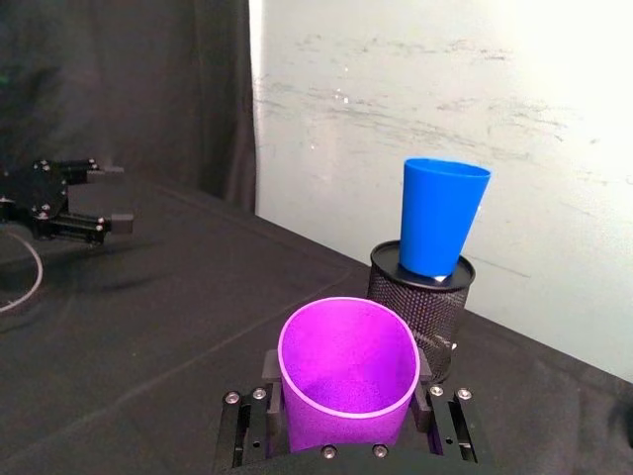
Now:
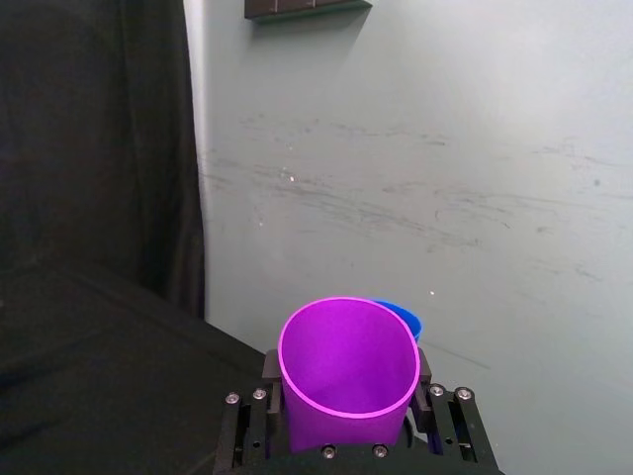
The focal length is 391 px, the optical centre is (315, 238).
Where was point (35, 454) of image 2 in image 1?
[152, 293]
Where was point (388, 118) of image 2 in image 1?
[447, 34]
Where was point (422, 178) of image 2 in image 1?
[478, 94]
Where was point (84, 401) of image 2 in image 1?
[180, 265]
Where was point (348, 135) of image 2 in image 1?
[406, 53]
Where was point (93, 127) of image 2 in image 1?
[161, 45]
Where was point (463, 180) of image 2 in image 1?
[519, 95]
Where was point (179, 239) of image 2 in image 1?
[234, 162]
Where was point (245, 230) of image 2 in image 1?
[297, 153]
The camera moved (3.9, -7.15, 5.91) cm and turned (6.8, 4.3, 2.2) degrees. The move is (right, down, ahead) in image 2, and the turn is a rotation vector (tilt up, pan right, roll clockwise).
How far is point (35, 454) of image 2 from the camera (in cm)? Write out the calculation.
In image 1: (152, 293)
Lens distortion: small
With the camera's turn undone = (152, 293) rotated by (-6.8, -4.3, -2.2) degrees = (115, 352)
Parallax in y = 352 - 454 = -102 px
Pixels from centre = 352 - 238 = 114 px
Depth = (focal length · move down - pixels from centre · move ahead) / parallax = (391 · (-7.15) - 114 · 5.91) / (-102) = (-2795.65 - 673.74) / (-102) = -3469.39 / (-102) = 34.0 cm
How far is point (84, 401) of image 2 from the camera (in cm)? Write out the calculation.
In image 1: (180, 265)
Lens distortion: small
With the camera's turn undone = (180, 265) rotated by (-6.8, -4.3, -2.2) degrees = (146, 320)
Parallax in y = 320 - 401 = -81 px
Pixels from centre = 320 - 238 = 82 px
Depth = (focal length · move down - pixels from centre · move ahead) / parallax = (391 · (-7.15) - 82 · 5.91) / (-81) = (-2795.65 - 484.62) / (-81) = -3280.27 / (-81) = 40.5 cm
